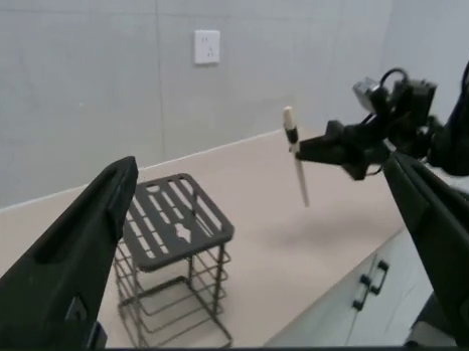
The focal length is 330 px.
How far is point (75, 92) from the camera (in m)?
0.735
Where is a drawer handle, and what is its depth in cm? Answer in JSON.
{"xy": [364, 281], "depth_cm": 78.5}
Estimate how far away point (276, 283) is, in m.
0.582
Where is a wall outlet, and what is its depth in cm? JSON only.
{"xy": [205, 36], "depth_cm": 89.8}
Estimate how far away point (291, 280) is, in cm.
59.3
